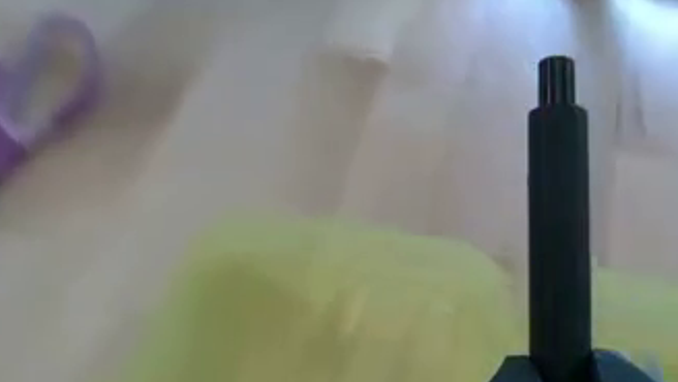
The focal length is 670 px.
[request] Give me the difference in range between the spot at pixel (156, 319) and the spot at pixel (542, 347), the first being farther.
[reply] Around 20.1 centimetres deeper.
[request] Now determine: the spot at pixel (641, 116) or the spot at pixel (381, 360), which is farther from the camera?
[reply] The more distant is the spot at pixel (641, 116).
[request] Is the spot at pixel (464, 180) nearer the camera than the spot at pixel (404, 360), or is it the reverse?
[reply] Should be the spot at pixel (404, 360).
